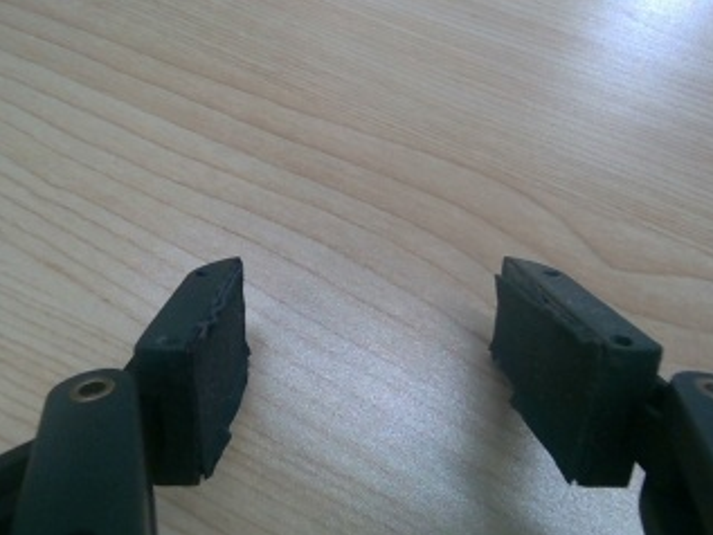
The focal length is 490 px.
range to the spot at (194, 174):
13.5 centimetres.
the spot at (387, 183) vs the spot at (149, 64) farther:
The spot at (149, 64).
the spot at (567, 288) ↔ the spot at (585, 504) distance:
4.6 centimetres.
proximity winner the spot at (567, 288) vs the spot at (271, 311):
The spot at (567, 288).
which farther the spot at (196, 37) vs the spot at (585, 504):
The spot at (196, 37).
